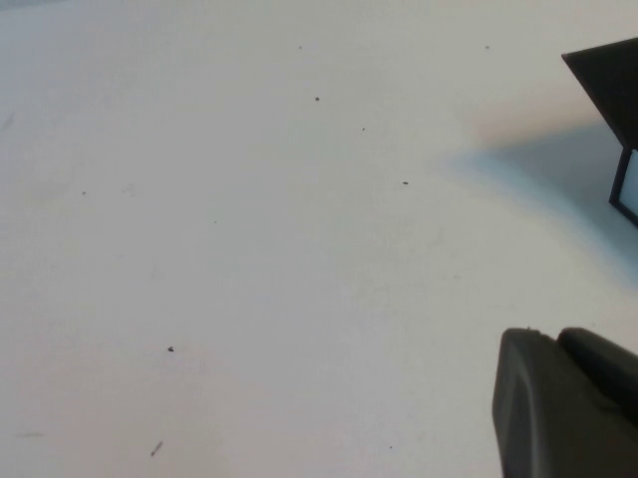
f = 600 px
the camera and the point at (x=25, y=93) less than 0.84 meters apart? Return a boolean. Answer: true
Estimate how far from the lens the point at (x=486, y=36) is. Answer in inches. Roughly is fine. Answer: 18 inches
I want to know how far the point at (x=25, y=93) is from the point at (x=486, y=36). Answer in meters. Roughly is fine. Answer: 0.37 meters
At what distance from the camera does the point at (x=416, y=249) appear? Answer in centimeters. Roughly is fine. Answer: 31 centimeters
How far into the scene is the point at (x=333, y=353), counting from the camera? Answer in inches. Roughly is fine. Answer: 11 inches
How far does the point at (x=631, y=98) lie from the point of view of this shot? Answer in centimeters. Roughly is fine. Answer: 31 centimeters
